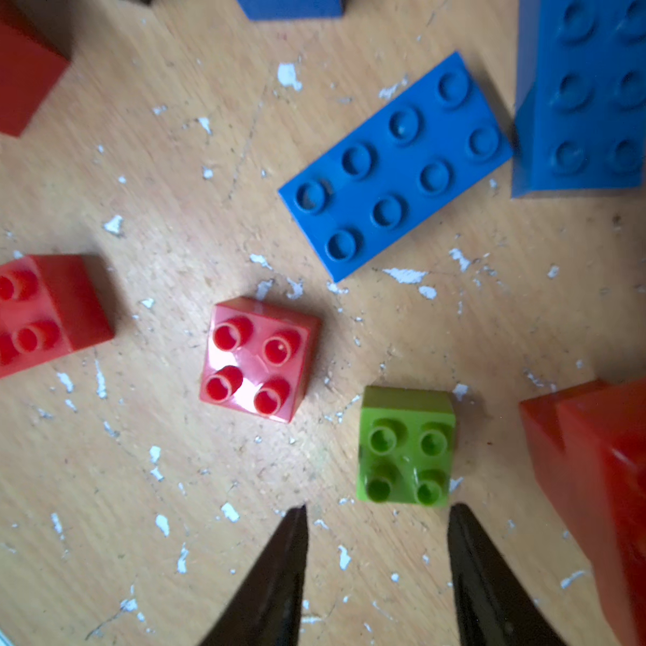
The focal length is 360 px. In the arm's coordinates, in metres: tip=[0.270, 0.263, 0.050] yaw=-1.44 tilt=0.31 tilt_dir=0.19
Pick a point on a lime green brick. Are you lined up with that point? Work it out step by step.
Lime green brick: pixel (406, 434)
Going straight down, the gripper lands at: (371, 472)
Gap right in the image ≈ 0.012 m
Gap up in the image ≈ 0.012 m
Image right, in the arm's axes = (cos(yaw), sin(yaw)) = (cos(-1.44), sin(-1.44)) = (0.130, -0.991)
Image up, in the arm's axes = (-sin(yaw), cos(yaw)) = (0.991, 0.130)
Move = gap right × image right + gap up × image up = 0.012 × (0.130, -0.991) + 0.012 × (0.991, 0.130) = (0.013, -0.010) m
New position = tip + move = (0.270, 0.263) + (0.013, -0.010) = (0.283, 0.253) m
Length of the move = √(0.013² + (-0.010)²) = 0.016 m
Lined up (within 0.02 m)? 0.016 < 0.02, so yes
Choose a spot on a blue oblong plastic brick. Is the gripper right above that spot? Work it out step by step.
Blue oblong plastic brick: pixel (432, 144)
Going straight down, the gripper lands at: (371, 472)
Gap right in the image ≈ 0.017 m
Gap up in the image ≈ 0.096 m
Image right, in the arm's axes = (cos(yaw), sin(yaw)) = (cos(-1.44), sin(-1.44)) = (0.130, -0.991)
Image up, in the arm's axes = (-sin(yaw), cos(yaw)) = (0.991, 0.130)
Move = gap right × image right + gap up × image up = 0.017 × (0.130, -0.991) + 0.096 × (0.991, 0.130) = (0.097, -0.004) m
New position = tip + move = (0.270, 0.263) + (0.097, -0.004) = (0.367, 0.259) m
Length of the move = √(0.097² + (-0.004)²) = 0.097 m
Lined up (within 0.02 m)? 0.097 ≥ 0.02, so no
